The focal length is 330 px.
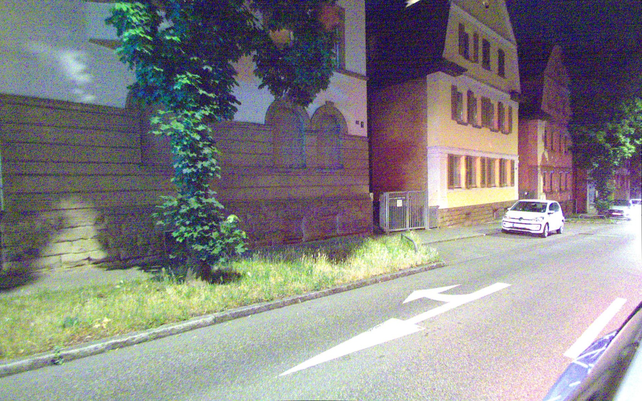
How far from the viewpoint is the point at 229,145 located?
320 inches

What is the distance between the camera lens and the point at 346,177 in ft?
35.4

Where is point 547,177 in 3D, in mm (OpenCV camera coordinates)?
(16943, -1370, 24399)

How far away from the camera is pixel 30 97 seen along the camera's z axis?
18.8 ft

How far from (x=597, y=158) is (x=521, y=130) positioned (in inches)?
191

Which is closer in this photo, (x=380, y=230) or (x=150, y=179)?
(x=150, y=179)

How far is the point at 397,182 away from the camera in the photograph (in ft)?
53.9

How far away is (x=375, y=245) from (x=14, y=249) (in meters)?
6.93

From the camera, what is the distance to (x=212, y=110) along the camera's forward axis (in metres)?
4.85

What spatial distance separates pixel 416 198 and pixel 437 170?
63.3 inches

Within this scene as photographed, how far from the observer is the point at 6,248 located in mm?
5524

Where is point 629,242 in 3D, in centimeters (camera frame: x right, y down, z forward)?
(1090, 153, 1157)

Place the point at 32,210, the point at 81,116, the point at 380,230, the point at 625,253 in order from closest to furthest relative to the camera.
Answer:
the point at 32,210
the point at 81,116
the point at 625,253
the point at 380,230

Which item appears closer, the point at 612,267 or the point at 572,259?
the point at 612,267

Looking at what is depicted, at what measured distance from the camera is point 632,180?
49.9m

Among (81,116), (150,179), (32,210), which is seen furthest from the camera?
(150,179)

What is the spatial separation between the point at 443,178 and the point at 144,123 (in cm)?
1209

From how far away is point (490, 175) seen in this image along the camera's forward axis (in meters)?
21.6

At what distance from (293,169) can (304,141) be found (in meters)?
0.98

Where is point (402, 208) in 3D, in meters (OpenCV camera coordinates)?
(3.34, 0.43, 12.89)

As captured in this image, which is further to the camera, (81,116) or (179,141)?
(81,116)

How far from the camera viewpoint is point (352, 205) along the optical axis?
429 inches

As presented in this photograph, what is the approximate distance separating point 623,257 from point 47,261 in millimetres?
12825
